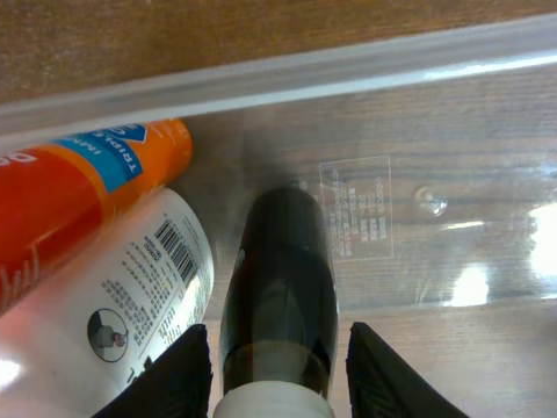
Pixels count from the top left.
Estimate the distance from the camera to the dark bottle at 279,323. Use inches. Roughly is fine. Around 3 in.
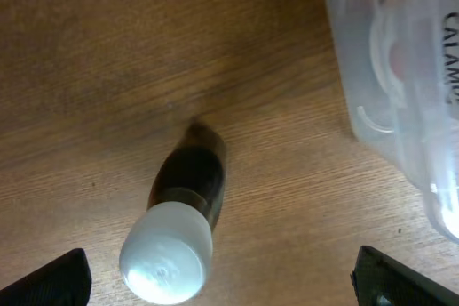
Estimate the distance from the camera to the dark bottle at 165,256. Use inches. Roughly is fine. Around 4 in.
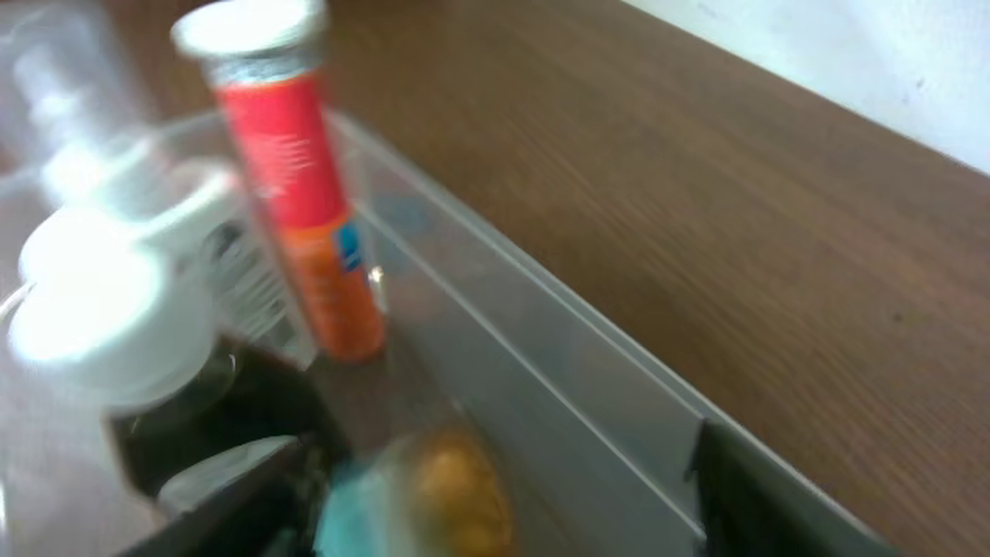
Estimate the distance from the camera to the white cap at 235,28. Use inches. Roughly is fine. Around 5 in.
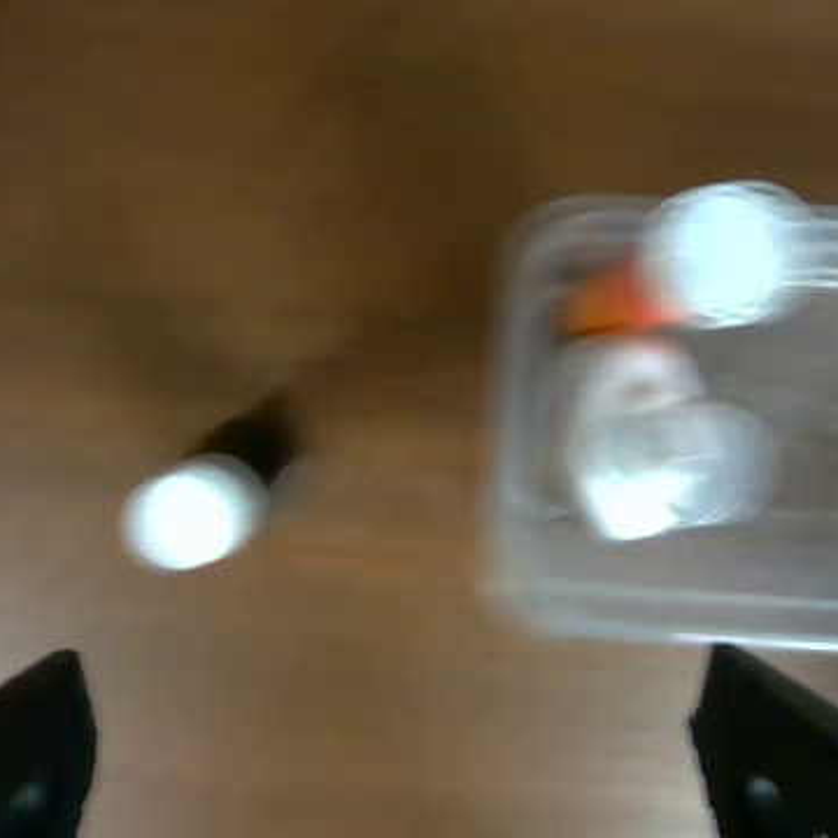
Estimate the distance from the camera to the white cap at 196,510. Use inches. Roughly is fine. Around 8 in.
